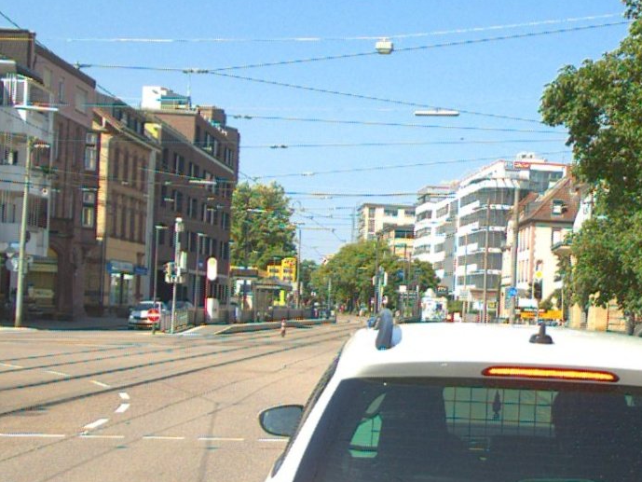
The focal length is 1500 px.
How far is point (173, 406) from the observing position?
22.6 m

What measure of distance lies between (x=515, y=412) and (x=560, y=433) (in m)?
0.21

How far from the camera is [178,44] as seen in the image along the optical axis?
4306 cm

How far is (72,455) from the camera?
48.6ft

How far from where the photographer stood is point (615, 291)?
51248 millimetres

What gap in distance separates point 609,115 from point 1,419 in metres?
11.5

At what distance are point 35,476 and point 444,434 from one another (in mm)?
9988

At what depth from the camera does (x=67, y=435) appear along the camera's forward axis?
17.0 meters

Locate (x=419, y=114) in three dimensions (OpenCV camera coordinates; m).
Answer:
(3.80, -4.65, 58.09)

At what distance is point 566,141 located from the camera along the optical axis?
2977cm

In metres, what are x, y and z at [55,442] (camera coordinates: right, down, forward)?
(-2.79, 2.04, 16.26)

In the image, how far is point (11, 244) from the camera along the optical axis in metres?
77.5

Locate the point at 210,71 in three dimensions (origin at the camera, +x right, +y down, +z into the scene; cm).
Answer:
(-199, -295, 2803)

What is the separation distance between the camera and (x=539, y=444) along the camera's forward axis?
3750mm

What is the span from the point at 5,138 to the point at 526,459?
7843 centimetres

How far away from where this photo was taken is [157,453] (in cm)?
1498
